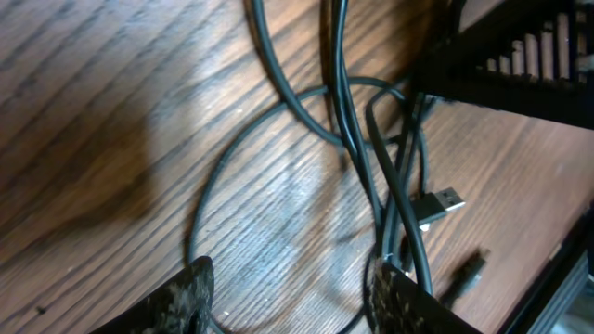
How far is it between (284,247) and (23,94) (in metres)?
0.109

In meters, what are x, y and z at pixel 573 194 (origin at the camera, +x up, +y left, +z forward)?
(-0.027, -0.280, 0.304)

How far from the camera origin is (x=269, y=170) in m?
0.127

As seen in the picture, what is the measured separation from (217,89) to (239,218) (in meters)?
0.053

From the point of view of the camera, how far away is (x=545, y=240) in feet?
0.988

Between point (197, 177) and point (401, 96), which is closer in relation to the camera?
point (197, 177)

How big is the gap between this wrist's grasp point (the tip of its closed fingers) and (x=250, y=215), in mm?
41

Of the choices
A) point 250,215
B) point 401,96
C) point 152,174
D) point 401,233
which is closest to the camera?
point 152,174

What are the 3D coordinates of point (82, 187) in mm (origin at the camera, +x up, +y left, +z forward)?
(-6, 69, 96)

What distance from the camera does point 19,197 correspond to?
8.9cm

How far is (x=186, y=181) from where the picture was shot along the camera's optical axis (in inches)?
4.39

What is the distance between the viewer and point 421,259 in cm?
14.3

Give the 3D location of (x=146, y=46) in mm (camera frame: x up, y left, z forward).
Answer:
(38, 48, 94)

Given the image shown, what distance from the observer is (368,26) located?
0.132 metres

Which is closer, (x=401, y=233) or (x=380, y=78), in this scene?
(x=380, y=78)

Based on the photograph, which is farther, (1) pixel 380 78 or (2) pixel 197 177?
(1) pixel 380 78

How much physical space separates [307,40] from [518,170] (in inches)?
8.28

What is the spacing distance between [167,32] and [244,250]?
9.0 cm

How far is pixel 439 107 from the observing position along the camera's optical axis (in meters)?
0.169

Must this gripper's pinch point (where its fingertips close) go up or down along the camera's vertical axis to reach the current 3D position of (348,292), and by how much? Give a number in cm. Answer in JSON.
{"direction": "down", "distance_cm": 3.9}

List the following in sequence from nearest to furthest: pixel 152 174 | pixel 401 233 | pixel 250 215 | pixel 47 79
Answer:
pixel 47 79 < pixel 152 174 < pixel 250 215 < pixel 401 233

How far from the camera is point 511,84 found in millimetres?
119

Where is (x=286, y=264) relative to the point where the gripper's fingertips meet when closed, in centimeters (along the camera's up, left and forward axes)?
(-1.4, 0.5, 5.1)

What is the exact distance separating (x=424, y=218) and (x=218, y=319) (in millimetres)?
120

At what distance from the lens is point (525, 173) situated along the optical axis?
9.49 inches

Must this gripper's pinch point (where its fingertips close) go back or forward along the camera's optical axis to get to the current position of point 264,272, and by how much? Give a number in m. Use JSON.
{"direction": "forward", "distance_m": 0.046}

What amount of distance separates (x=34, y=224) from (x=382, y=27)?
151 millimetres
